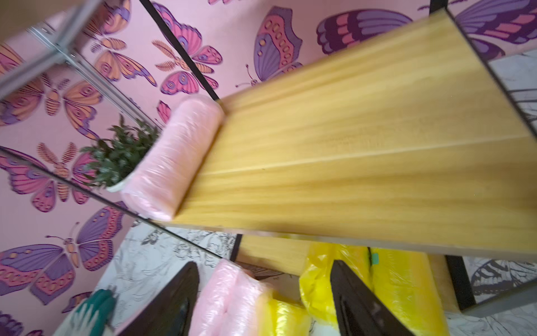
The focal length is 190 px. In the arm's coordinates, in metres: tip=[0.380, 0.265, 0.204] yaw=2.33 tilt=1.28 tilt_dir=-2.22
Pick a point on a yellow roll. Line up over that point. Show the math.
Yellow roll: pixel (407, 290)
Where the gripper would land: (335, 317)
Gap right in the picture: about 0.067 m
Gap up in the picture: about 0.014 m
Picture right, in the arm's axes = (cos(yaw), sin(yaw)) = (cos(2.33), sin(2.33)) = (-0.688, 0.725)
Picture up, in the arm's axes = (-sin(yaw), cos(yaw)) = (-0.725, -0.688)
Move = gap right * picture right + gap up * picture up = 0.067 * (-0.688, 0.725) + 0.014 * (-0.725, -0.688) = (-0.056, 0.039) m
Goal = tip + move = (0.380, 0.265) + (-0.056, 0.039) = (0.324, 0.304) m
Distance to move = sqrt((-0.056)^2 + 0.039^2) = 0.068 m
Lined up before moving (within 0.02 m)? 0.068 >= 0.02, so no
